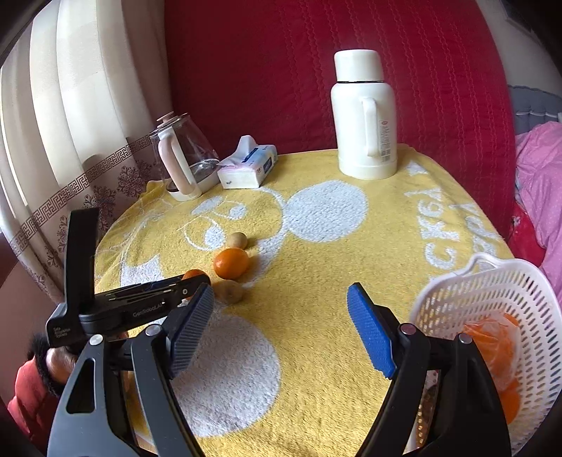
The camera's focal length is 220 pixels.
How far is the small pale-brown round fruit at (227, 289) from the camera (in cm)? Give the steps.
True span ≈ 2.7 cm
Edge pixels: (225, 280), (232, 304)
Apparent span = sqrt((232 - 225)^2 + (304 - 280)^2) = 25 px
Distance from the camera = focal length * true span / apparent span = 220 * 2.7 / 25 = 23.8 cm
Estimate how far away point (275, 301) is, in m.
0.225
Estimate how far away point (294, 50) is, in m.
0.673
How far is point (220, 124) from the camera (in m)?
0.928
